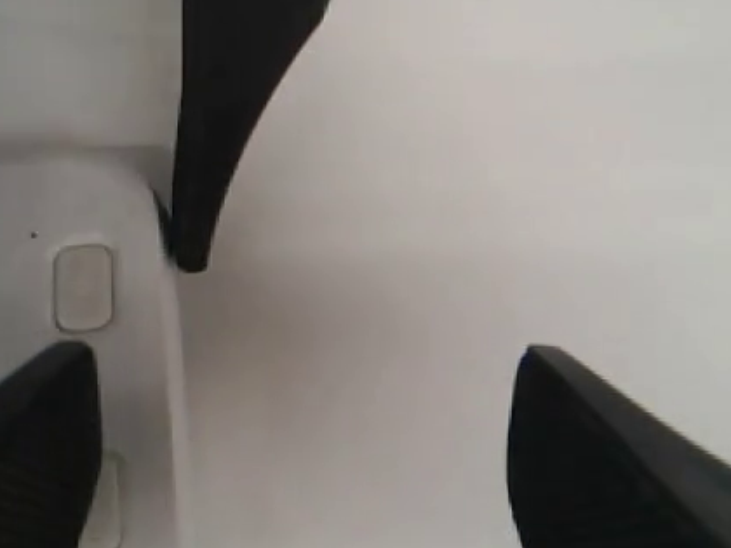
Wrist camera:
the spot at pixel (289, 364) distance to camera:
19 cm
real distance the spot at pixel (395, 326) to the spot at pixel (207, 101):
7 cm
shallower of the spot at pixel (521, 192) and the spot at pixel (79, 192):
The spot at pixel (79, 192)
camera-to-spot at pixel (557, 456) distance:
11 cm
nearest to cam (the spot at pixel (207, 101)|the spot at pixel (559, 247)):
The spot at pixel (207, 101)
